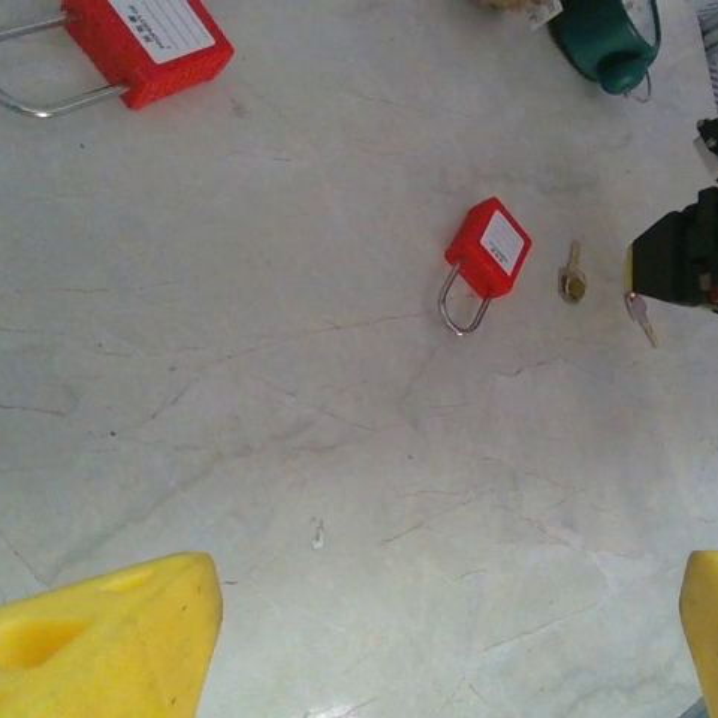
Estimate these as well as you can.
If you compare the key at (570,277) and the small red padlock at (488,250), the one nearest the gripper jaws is the small red padlock.
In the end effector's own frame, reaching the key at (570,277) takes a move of 8.7 cm right, 5.3 cm down and 32.0 cm forward.
